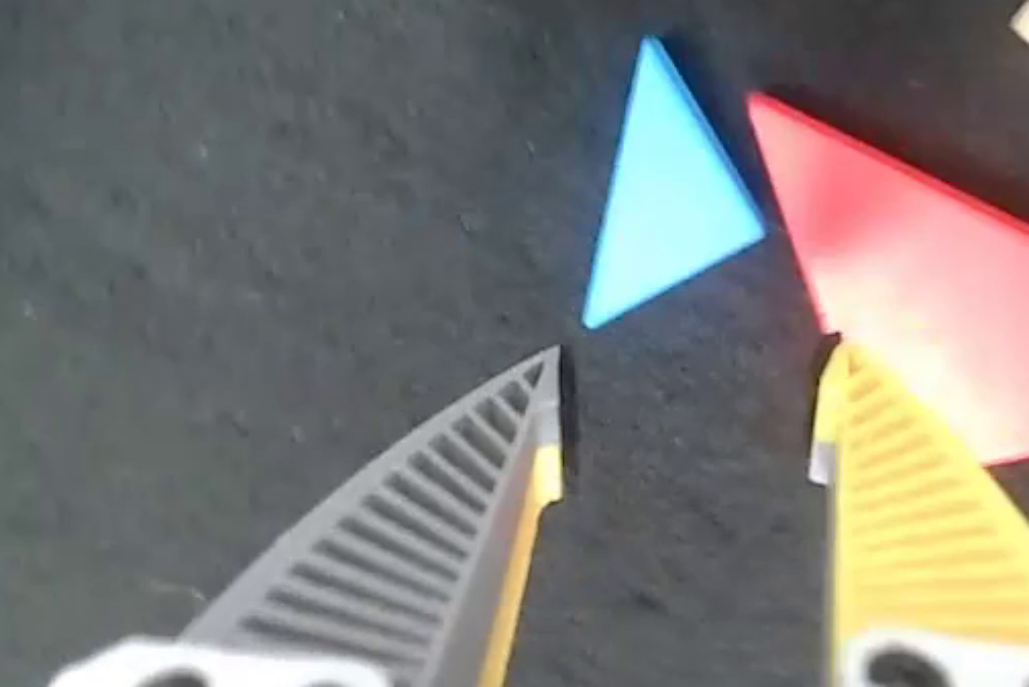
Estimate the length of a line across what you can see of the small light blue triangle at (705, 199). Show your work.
Physical size ≈ 2.5 cm
Opposite edges: (609, 179), (761, 212)
Apparent size = sqrt((761 - 609)^2 + (212 - 179)^2) = 156 px
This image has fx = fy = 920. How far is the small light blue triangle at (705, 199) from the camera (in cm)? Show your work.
Distance = focal length * physical size / apparent size = 920 * 2.5 / 156 = 14.7 cm
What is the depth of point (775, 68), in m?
0.145
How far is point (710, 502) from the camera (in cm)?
17.3
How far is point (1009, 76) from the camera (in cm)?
13.8
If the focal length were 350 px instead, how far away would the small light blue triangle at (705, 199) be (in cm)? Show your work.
Distance = focal length * physical size / apparent size = 350 * 2.5 / 156 = 5.6 cm
